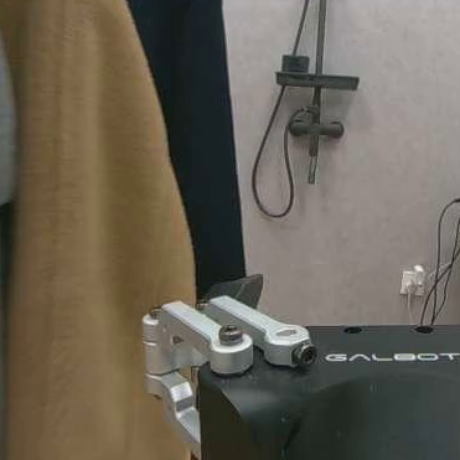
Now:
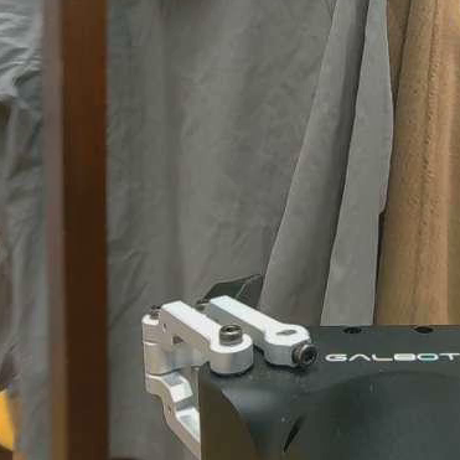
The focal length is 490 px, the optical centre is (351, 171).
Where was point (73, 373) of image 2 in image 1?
out of view
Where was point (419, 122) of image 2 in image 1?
[47, 96]
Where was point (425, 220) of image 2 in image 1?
[61, 207]
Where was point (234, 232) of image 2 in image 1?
out of view
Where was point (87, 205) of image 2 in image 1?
out of view
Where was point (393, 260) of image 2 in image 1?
[22, 257]
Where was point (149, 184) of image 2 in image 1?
out of view
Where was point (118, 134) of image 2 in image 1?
out of view
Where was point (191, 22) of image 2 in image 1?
out of view
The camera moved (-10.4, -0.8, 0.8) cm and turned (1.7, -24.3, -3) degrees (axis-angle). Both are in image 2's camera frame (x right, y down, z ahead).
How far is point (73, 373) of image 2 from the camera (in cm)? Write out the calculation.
Same point in image 1: out of view, so can't triangulate
Depth: about 41.0 cm
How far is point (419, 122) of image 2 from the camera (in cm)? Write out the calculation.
Same point in image 1: (47, 96)
Lens distortion: small
Without the rotation = (47, 96) rotated by (-1.7, 24.3, 3) degrees = (290, 112)
Disparity in x = 290 - 419 = -129 px
Pixels from centre = 290 - 351 = -61 px
Depth = (focal length * move right - pixels from centre * move ahead) / disparity = (490 * (-10.4) - (-61) * 0.8) / (-129) = (-5096 - (-48.8)) / (-129) = -5047.2 / (-129) = 39.1 cm
